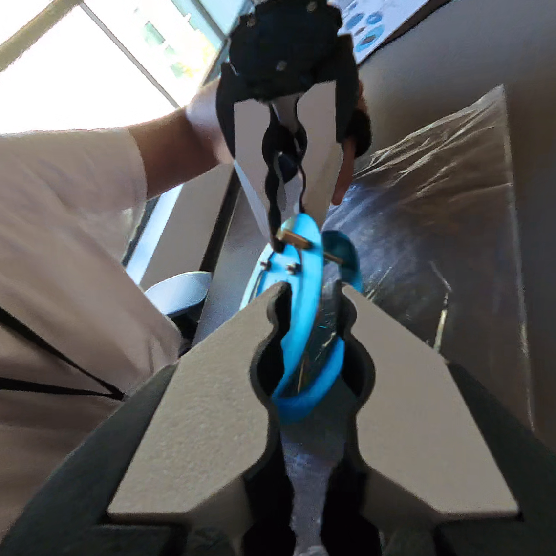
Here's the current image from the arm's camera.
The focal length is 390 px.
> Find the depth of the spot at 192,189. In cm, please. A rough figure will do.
246
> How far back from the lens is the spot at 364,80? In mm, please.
442
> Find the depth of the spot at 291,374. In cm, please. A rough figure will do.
18
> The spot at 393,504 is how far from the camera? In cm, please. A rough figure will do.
6
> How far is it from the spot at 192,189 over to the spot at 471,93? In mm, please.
2270
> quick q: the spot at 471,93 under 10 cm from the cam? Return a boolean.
False
